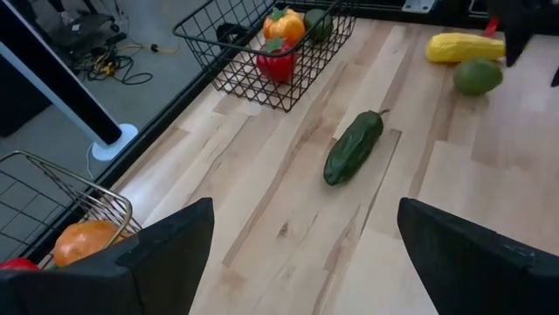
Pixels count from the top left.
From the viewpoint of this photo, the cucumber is fourteen inches away.
